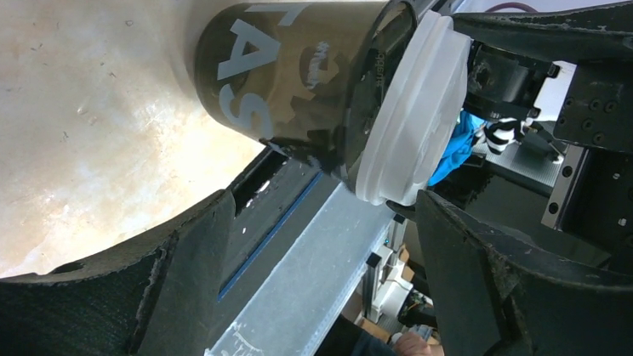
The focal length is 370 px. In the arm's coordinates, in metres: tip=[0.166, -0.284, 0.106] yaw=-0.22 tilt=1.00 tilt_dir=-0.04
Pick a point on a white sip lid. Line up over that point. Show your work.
White sip lid: pixel (419, 113)
Spot straight below the gripper: (167, 121)
Gap right in the image ≈ 0.023 m
Gap up in the image ≈ 0.038 m
Image right, in the arm's axes = (cos(yaw), sin(yaw)) = (cos(-0.22), sin(-0.22)) = (0.976, -0.218)
Image up, in the arm's axes = (-sin(yaw), cos(yaw)) = (0.218, 0.976)
Move = gap right * image right + gap up * image up = 0.023 * (0.976, -0.218) + 0.038 * (0.218, 0.976) = (0.031, 0.032) m
New position = tip + move = (0.166, -0.284) + (0.031, 0.032) = (0.197, -0.252) m
Distance to move = sqrt(0.031^2 + 0.032^2) = 0.045 m
Lined up before the move (within 0.02 m)? 0.045 >= 0.02, so no
